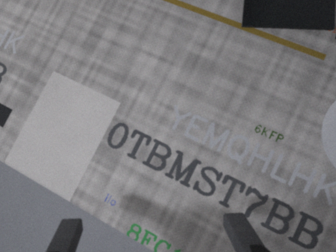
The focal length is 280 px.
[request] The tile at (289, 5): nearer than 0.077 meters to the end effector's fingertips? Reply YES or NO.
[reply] NO
